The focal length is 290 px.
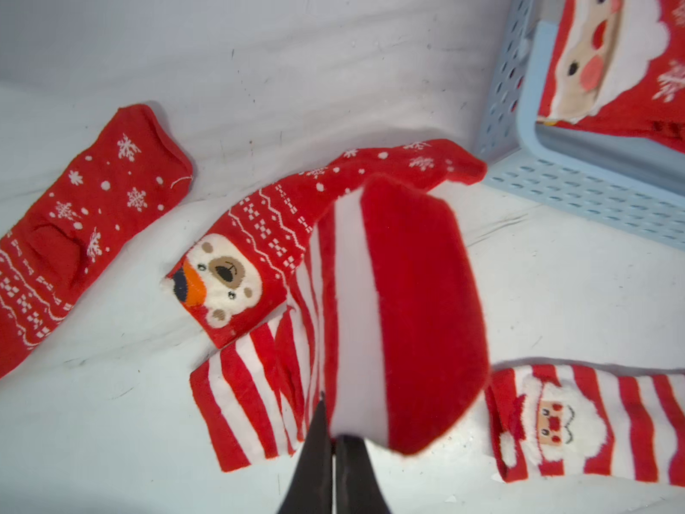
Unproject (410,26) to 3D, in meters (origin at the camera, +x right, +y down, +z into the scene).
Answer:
(0.054, -0.174, 0.231)

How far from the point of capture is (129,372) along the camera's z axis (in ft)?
0.734

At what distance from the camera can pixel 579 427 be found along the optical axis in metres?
0.220

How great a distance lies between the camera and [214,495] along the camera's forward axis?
0.745ft

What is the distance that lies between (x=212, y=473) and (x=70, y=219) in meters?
0.214

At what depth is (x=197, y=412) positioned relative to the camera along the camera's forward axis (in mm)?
226

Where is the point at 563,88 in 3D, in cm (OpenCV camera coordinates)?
(15.3, -11.0, 20.1)

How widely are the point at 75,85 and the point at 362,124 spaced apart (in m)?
0.230

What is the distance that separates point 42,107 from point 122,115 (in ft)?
0.237

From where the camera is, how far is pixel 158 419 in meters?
0.225

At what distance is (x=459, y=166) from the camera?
0.204 meters

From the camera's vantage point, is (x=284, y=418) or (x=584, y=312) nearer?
(x=284, y=418)

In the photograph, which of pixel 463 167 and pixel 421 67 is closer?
pixel 463 167

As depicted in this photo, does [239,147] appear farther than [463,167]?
Yes

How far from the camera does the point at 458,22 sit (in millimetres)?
232

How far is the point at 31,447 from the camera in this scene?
0.727 ft

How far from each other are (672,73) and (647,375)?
8.37 inches

